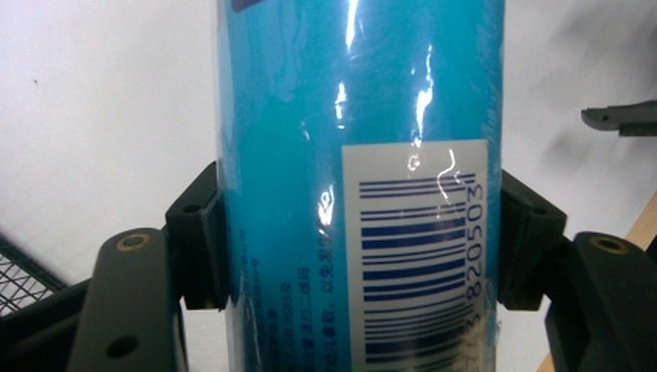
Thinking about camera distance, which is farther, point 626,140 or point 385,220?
point 626,140

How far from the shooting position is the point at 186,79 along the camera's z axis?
21.6cm

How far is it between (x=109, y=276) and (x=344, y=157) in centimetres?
5.0

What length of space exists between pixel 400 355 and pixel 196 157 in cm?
18.4

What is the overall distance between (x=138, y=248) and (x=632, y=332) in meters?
0.09

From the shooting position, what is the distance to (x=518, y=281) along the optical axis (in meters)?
0.08

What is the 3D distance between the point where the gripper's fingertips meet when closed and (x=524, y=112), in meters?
0.18

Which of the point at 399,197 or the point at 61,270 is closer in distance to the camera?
the point at 399,197

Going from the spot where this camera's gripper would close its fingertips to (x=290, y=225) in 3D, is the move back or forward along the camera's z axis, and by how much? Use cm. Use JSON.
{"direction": "back", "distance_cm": 4.2}

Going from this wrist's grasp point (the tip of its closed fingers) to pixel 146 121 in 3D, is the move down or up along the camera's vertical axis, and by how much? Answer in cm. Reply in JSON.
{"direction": "up", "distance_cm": 3.6}

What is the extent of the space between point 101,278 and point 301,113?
4.8 centimetres

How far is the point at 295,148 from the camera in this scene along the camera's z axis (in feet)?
0.21

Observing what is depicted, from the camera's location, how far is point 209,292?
82 millimetres

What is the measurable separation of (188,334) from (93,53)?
0.616 ft

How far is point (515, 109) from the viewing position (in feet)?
0.74

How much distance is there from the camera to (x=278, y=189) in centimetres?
6.6

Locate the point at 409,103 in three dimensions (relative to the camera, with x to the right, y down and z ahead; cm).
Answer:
(1.5, -1.5, 6.1)

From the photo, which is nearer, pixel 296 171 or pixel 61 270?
pixel 296 171

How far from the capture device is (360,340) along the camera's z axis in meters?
0.07

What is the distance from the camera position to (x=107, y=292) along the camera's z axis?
0.194 feet

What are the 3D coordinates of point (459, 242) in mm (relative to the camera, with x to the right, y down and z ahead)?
(26, 11, 67)

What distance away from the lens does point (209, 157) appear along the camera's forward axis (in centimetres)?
21.3

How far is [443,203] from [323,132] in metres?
0.03

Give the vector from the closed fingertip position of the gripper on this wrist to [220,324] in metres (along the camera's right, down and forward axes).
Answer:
(-0.072, 0.091, 0.102)

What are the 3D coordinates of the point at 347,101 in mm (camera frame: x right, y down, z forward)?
(3, -15, 61)
